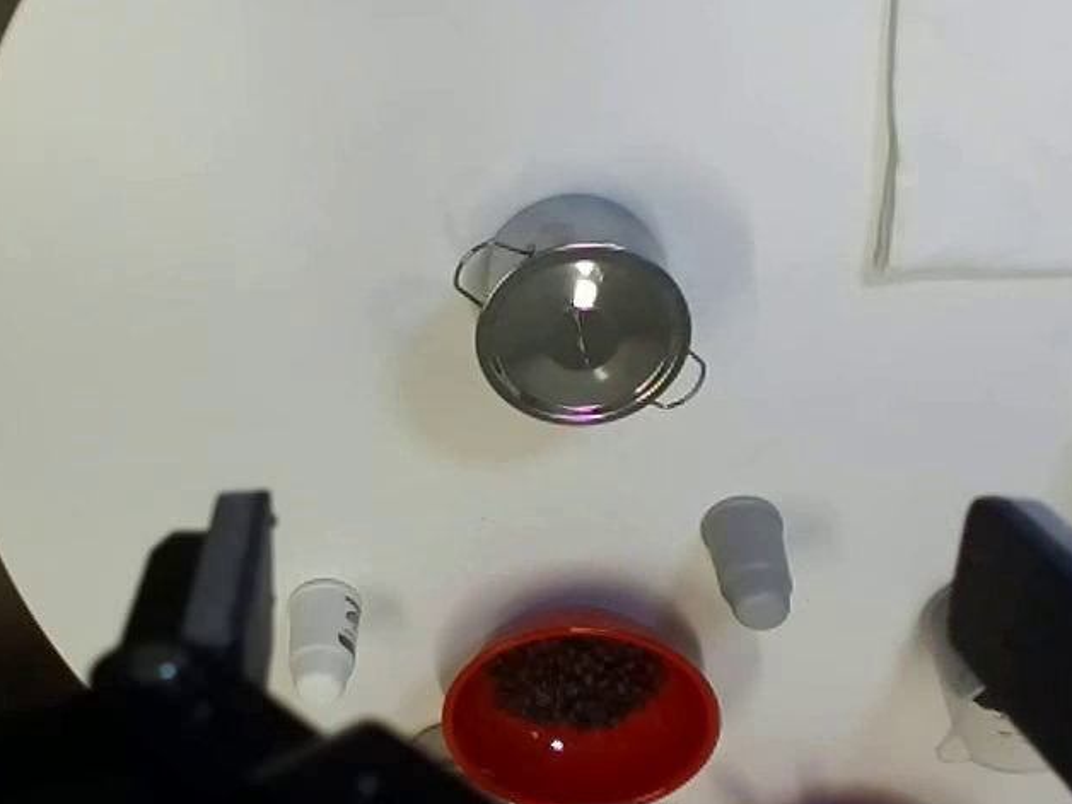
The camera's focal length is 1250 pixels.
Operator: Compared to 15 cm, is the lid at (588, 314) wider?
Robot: No
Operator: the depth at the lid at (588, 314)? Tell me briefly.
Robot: About 57.5 cm.
